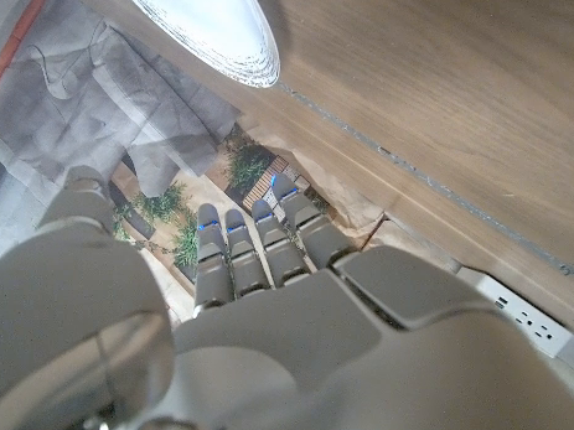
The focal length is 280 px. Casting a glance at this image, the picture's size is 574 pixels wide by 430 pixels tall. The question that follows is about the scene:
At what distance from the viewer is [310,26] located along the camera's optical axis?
0.632ft

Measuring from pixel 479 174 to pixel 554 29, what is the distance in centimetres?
13.3

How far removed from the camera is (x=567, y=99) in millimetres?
137

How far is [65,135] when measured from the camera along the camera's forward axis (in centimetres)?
62.5

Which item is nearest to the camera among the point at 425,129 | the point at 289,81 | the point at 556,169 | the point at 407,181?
the point at 556,169

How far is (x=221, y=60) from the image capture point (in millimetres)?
325

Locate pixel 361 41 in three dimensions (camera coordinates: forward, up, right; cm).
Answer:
(17.7, 9.5, 4.2)

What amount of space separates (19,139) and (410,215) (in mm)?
900

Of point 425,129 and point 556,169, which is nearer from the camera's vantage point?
point 556,169

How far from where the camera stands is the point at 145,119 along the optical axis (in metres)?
0.62

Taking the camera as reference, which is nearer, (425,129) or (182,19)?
(425,129)

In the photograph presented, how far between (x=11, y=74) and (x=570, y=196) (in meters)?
1.04

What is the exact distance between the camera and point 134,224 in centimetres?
57.8

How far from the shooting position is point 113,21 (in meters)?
0.59

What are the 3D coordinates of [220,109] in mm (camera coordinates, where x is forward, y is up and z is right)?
(592, 210, -148)

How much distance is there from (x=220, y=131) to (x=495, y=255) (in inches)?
19.51

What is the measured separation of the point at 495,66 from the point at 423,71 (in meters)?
0.04

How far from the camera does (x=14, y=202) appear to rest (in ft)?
2.04

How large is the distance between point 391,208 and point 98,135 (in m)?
0.67

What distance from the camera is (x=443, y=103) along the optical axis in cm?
18.4

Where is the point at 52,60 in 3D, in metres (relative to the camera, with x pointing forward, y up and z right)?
(0.625, 0.359, -0.589)

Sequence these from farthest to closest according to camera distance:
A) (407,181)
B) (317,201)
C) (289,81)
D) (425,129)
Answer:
(317,201)
(407,181)
(289,81)
(425,129)
